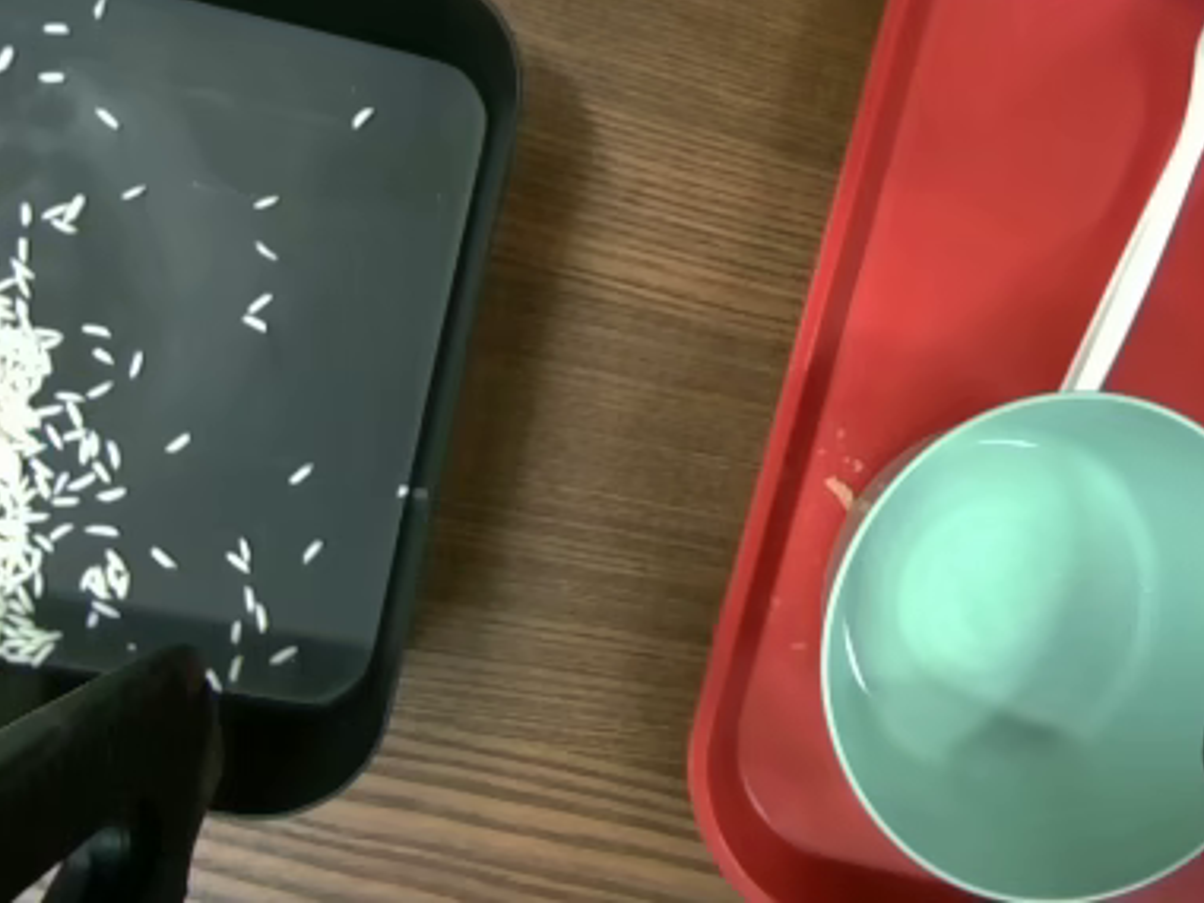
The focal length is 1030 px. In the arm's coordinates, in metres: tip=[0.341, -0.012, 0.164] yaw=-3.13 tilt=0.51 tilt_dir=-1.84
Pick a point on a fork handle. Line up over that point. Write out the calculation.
Fork handle: at (1123, 296)
Going straight down, the gripper lands at: (613, 484)
Gap right in the picture ≈ 0.140 m
Gap up in the picture ≈ 0.051 m
Picture right, in the arm's axes = (cos(yaw), sin(yaw)) = (cos(-3.13), sin(-3.13)) = (-1.000, -0.012)
Picture up, in the arm's axes = (-sin(yaw), cos(yaw)) = (0.012, -1.000)
Move = gap right · picture right + gap up · picture up = 0.140 · (-1.000, -0.012) + 0.051 · (0.012, -1.000) = (-0.139, -0.053) m
Goal = tip + move = (0.341, -0.012) + (-0.139, -0.053) = (0.202, -0.065) m
Length of the move = √((-0.139)² + (-0.053)²) = 0.149 m
Lined up already (within 0.02 m)? 0.149 ≥ 0.02, so no
